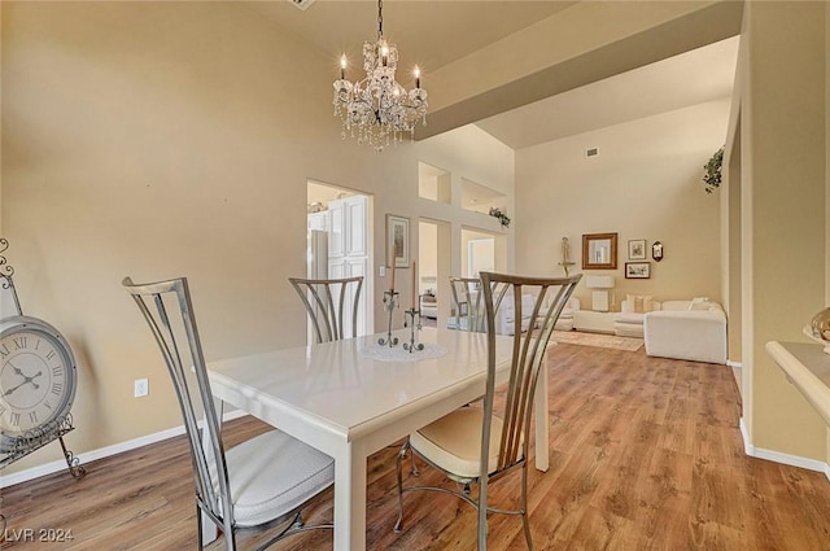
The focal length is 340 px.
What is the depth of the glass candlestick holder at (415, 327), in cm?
176.3
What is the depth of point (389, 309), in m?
1.723
